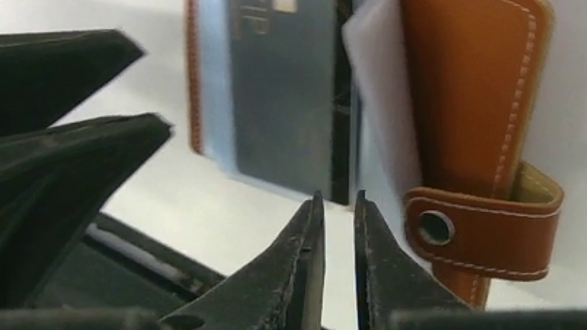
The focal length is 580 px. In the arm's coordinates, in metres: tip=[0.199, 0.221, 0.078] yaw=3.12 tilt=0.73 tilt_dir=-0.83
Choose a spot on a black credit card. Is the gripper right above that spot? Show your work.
Black credit card: pixel (289, 9)
Where the gripper would land: (392, 173)
Offset right in the picture ≈ -0.048 m
Offset up in the picture ≈ 0.043 m
Picture right, in the arm's axes = (cos(yaw), sin(yaw)) = (cos(3.12), sin(3.12)) = (-1.000, 0.022)
Picture up, in the arm's axes = (-sin(yaw), cos(yaw)) = (-0.022, -1.000)
Move = offset right * picture right + offset up * picture up = -0.048 * (-1.000, 0.022) + 0.043 * (-0.022, -1.000) = (0.047, -0.044) m
Goal = tip + move = (0.199, 0.221) + (0.047, -0.044) = (0.246, 0.177) m
Length of the move = sqrt(0.047^2 + (-0.044)^2) = 0.064 m
Lined up (within 0.02 m)? 0.064 >= 0.02, so no
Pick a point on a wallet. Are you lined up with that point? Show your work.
Wallet: pixel (484, 210)
Where the gripper would land: (392, 173)
Offset right in the picture ≈ 0.030 m
Offset up in the picture ≈ -0.002 m
Picture right, in the arm's axes = (cos(yaw), sin(yaw)) = (cos(3.12), sin(3.12)) = (-1.000, 0.022)
Picture up, in the arm's axes = (-sin(yaw), cos(yaw)) = (-0.022, -1.000)
Move = offset right * picture right + offset up * picture up = 0.030 * (-1.000, 0.022) + (-0.002) * (-0.022, -1.000) = (-0.030, 0.003) m
Goal = tip + move = (0.199, 0.221) + (-0.030, 0.003) = (0.169, 0.224) m
Length of the move = sqrt((-0.030)^2 + 0.003^2) = 0.030 m
Lined up (within 0.02 m)? 0.030 >= 0.02, so no
